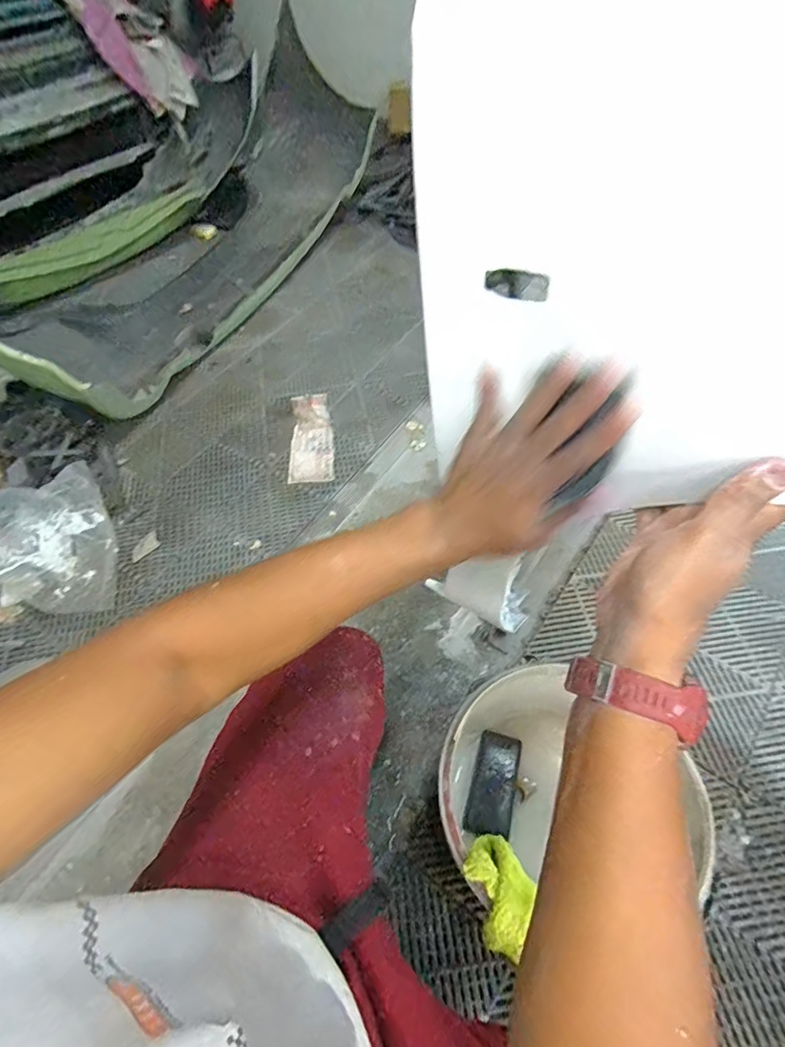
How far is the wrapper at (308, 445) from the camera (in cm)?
133.5
